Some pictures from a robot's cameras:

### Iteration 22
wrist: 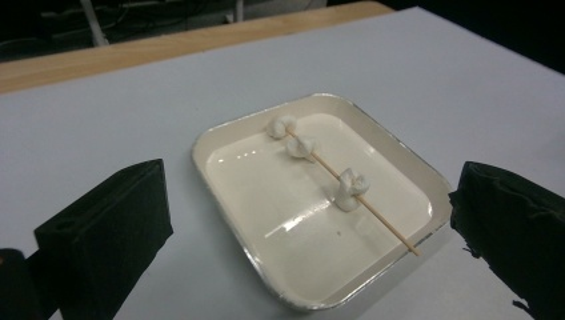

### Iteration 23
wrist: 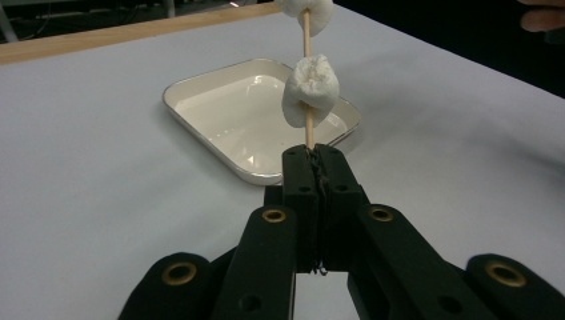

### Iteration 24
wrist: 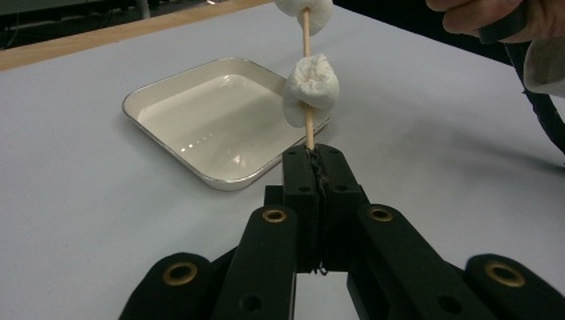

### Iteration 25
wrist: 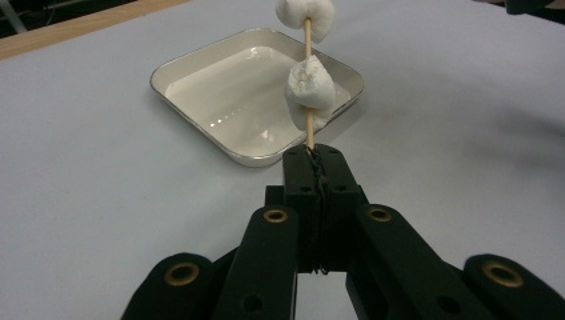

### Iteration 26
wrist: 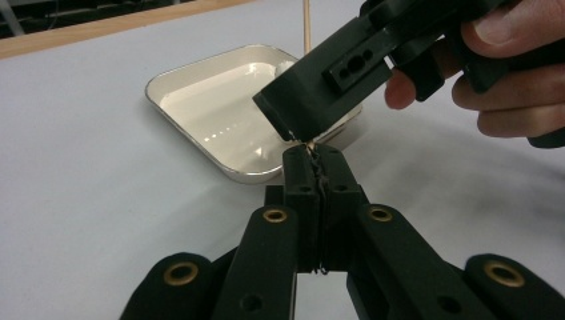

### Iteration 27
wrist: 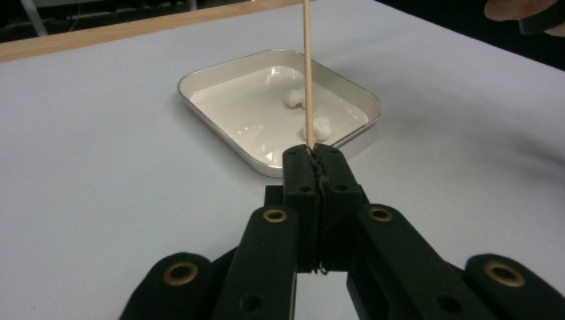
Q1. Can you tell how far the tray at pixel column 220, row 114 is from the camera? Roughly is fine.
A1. 264 mm.

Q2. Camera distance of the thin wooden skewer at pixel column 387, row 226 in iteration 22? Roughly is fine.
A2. Approximately 191 mm.

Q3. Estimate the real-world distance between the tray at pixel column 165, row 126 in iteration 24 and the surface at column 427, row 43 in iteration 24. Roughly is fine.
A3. Close to 440 mm.

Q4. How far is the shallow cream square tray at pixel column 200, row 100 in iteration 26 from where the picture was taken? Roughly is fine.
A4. Approximately 267 mm.

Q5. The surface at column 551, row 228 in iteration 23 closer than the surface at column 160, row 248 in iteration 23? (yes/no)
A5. no

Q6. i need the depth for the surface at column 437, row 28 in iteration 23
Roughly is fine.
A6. The depth is 669 mm.

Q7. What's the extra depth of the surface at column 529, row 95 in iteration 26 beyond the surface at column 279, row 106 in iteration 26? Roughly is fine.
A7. 26 mm behind.

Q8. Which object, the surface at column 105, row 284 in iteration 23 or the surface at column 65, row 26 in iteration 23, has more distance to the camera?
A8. The surface at column 65, row 26 in iteration 23 is more distant.

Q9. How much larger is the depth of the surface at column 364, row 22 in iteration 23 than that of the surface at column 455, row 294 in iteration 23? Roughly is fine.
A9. The surface at column 364, row 22 in iteration 23 sits 504 mm further back.

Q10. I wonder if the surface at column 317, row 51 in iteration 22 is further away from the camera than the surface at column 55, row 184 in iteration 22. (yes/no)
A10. yes

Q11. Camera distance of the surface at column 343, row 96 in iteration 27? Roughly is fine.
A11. About 300 mm from the camera.

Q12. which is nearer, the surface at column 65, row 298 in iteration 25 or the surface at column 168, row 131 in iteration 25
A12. The surface at column 65, row 298 in iteration 25, by the look of it.

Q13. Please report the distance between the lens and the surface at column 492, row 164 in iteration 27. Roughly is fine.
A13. About 257 mm from the camera.

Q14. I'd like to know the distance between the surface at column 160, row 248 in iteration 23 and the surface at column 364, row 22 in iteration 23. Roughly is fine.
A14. It comes to 544 mm.

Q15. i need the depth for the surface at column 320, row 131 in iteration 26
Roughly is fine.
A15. Looks like 98 mm.

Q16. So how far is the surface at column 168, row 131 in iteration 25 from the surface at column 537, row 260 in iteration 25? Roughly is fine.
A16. It's about 274 mm.

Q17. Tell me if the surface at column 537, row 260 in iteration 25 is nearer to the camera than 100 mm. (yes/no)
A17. no

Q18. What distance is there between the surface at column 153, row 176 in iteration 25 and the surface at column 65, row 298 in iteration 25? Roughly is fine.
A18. 85 mm

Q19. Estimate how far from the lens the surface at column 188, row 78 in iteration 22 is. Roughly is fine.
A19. 297 mm from the camera.

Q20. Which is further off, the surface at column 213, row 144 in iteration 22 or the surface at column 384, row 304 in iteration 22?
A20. The surface at column 213, row 144 in iteration 22.

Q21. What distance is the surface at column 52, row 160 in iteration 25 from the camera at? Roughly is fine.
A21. That's 214 mm.

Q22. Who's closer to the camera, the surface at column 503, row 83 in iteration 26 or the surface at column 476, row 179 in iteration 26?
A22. The nearer one is the surface at column 503, row 83 in iteration 26.

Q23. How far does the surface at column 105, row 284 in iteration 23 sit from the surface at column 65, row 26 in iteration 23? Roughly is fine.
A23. The distance is about 1987 mm.

